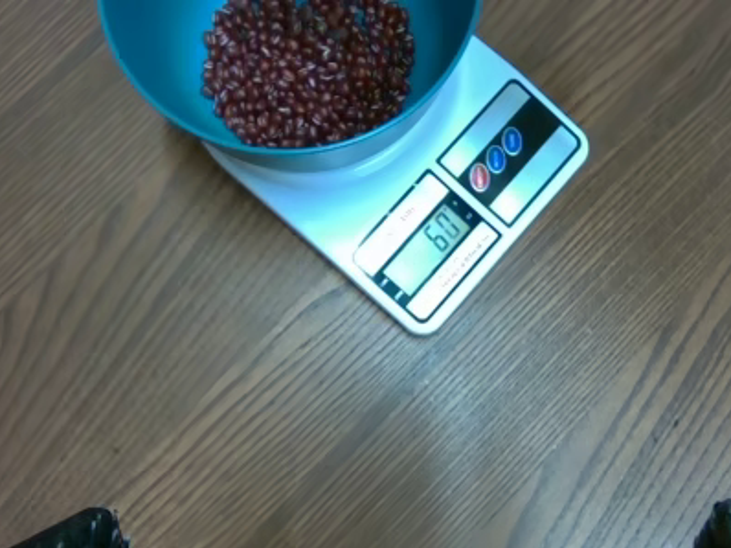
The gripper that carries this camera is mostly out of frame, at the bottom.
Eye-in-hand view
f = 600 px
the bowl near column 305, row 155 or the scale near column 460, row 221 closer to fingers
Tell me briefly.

Should be the bowl.

